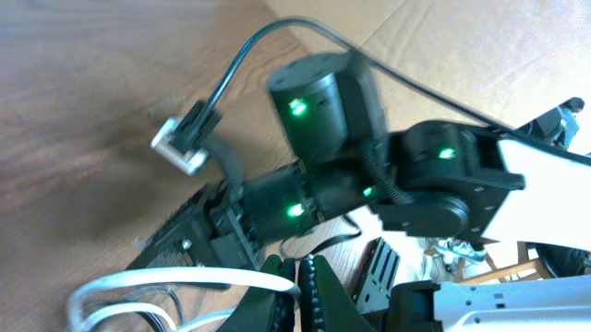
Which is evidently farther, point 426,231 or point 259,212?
point 259,212

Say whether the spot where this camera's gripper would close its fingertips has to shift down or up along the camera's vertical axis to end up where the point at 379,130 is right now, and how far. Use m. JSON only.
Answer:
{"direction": "up", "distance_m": 0.057}

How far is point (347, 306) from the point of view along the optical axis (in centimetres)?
6.5

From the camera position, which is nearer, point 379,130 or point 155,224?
point 379,130

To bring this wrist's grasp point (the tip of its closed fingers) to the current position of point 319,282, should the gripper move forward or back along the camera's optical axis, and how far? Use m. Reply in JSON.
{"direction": "back", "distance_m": 0.020}

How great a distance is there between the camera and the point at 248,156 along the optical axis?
51.7 cm

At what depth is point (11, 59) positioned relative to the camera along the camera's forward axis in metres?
0.36

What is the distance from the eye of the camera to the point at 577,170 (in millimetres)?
198

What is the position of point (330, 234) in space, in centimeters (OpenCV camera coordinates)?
(5.8, 12.3, 54.0)

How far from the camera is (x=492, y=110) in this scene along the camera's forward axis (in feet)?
2.36

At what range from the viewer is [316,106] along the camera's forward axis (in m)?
0.18

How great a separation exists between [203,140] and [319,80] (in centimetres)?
9.8

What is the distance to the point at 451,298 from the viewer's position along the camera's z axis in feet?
1.09

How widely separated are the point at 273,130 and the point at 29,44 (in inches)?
14.71

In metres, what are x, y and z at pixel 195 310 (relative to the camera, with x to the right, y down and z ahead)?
(-0.120, 0.169, 0.349)

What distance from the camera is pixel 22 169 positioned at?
0.32 meters

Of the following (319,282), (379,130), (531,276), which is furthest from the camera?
(531,276)

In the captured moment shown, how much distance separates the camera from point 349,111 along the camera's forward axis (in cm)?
19.0

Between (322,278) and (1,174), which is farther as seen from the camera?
(1,174)

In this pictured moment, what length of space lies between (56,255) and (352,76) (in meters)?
0.33

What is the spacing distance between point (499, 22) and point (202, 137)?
28.27 inches

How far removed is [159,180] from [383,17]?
648mm

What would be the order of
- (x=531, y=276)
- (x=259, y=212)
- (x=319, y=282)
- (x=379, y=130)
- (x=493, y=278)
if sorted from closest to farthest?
(x=319, y=282)
(x=379, y=130)
(x=259, y=212)
(x=531, y=276)
(x=493, y=278)

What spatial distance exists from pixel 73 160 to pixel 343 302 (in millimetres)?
397

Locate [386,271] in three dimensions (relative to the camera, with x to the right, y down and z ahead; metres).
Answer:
(0.163, 0.194, 0.551)

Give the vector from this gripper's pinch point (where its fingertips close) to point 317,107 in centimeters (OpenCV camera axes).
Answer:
(1.3, -7.0, 8.8)

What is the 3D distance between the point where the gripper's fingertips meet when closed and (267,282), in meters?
0.02
